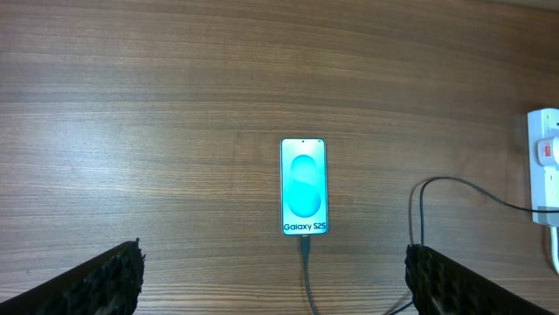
The surface at (79, 173) or the surface at (455, 195): which one is nearer the camera?
=> The surface at (79, 173)
Between the surface at (409, 196) and the surface at (51, 250), which is at greater depth?
=> The surface at (409, 196)
The surface at (426, 24) and the surface at (335, 173): distance? Use m.
=> Roughly 0.327 m
Distance, the surface at (409, 196) to the surface at (455, 195)? Use m.
=> Roughly 0.087 m
Which is nearer to the camera, would you say: the surface at (426, 24) or the surface at (244, 199)?
=> The surface at (244, 199)
Say how far the surface at (79, 173) is from the surface at (244, 199). Use m.
=> Roughly 0.232 m
I'd like the distance from the camera to the surface at (335, 173). Use m.
=> Roughly 0.450 m
